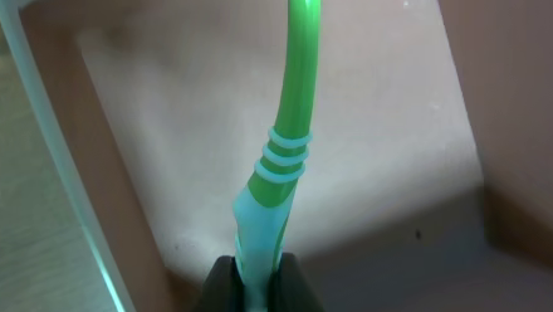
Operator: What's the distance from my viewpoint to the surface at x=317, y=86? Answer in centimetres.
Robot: Around 21.5 cm
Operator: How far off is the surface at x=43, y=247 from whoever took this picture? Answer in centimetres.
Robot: Around 19.4 cm
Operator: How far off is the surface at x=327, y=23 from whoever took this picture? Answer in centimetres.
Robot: Around 21.1 cm
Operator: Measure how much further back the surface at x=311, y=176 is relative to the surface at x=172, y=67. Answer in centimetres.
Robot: Around 2.9 cm
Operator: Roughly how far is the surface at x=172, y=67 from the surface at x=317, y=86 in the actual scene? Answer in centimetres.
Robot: Around 7.5 cm
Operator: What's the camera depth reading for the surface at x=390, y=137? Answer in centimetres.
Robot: Around 23.1 cm
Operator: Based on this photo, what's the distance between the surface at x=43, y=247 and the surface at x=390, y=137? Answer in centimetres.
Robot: Around 18.9 cm
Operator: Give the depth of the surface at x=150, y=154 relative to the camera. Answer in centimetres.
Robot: Around 19.8 cm
